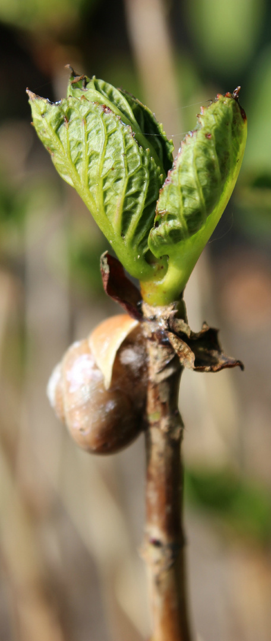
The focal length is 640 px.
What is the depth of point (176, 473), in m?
0.082
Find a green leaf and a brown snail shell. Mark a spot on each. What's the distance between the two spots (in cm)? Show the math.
Green leaf: pixel (197, 194), depth ~ 6.9 cm
Brown snail shell: pixel (103, 386), depth ~ 9.0 cm
Gap in the image plane ~ 2.5 cm
Depth gap = 9.0 - 6.9 = 2.1 cm
Total distance = sqrt(gap in the image plane**2 + depth gap**2) = sqrt(2.5**2 + 2.1**2) = 3.3 cm
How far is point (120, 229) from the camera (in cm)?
7.3
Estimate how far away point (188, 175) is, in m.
0.068
